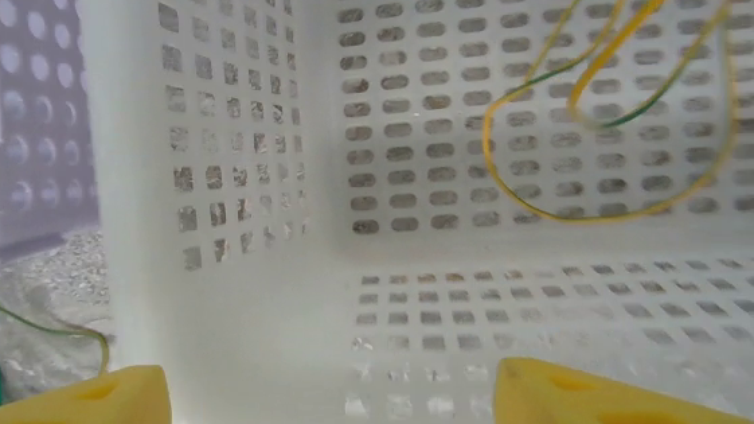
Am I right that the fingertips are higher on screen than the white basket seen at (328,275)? No.
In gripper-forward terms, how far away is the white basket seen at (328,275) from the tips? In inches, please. 4.0 inches.
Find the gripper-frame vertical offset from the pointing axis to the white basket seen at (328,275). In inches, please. 1.8 inches down.
